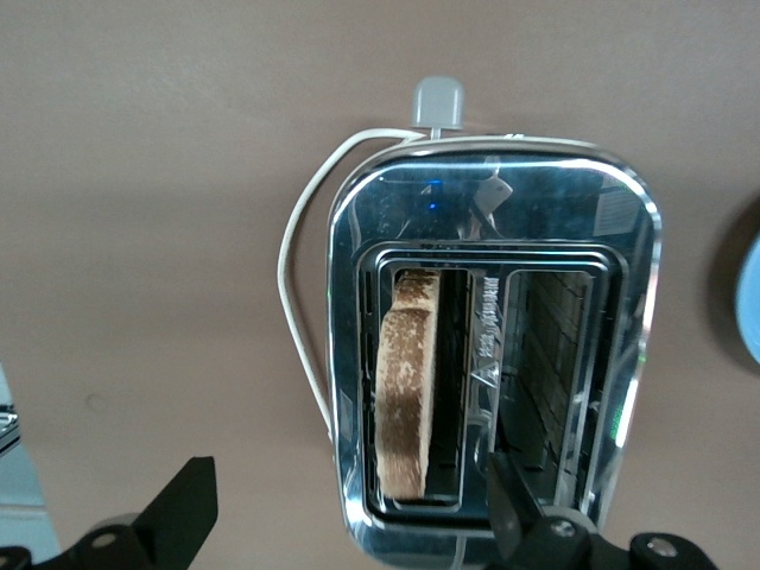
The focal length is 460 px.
How much farther forward along the gripper's axis is the toasted bread slice located at (406,380) than the fingertips? Tell me briefly.
Answer: About 20 millimeters along the axis.
If you want to line up with the toasted bread slice located at (406,380), is it a left or a right move? Tell me briefly.
Answer: Right, judging by the image.
tell me up or down in the wrist image to point at the toasted bread slice located at (406,380)
Answer in a sentence.
Answer: Shift up.
